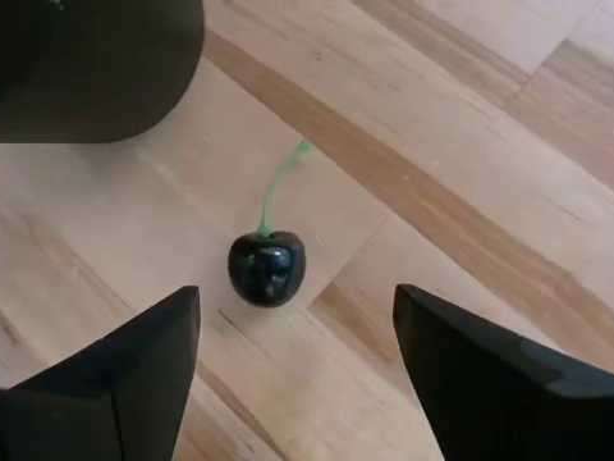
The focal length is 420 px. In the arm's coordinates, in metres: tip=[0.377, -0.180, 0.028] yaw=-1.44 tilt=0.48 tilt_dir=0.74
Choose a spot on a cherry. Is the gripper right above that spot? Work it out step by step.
Cherry: pixel (265, 266)
Going straight down, the gripper lands at: (322, 288)
Offset right in the picture ≈ -0.014 m
Offset up in the picture ≈ 0.008 m
Picture right, in the arm's axes = (cos(yaw), sin(yaw)) = (cos(-1.44), sin(-1.44)) = (0.130, -0.991)
Picture up, in the arm's axes = (-sin(yaw), cos(yaw)) = (0.991, 0.130)
Move = offset right × picture right + offset up × picture up = -0.014 × (0.130, -0.991) + 0.008 × (0.991, 0.130) = (0.006, 0.015) m
Target = tip + move = (0.377, -0.180) + (0.006, 0.015) = (0.383, -0.165) m
Length of the move = √(0.006² + 0.015²) = 0.016 m
Lined up (within 0.02 m)? 0.016 < 0.02, so yes
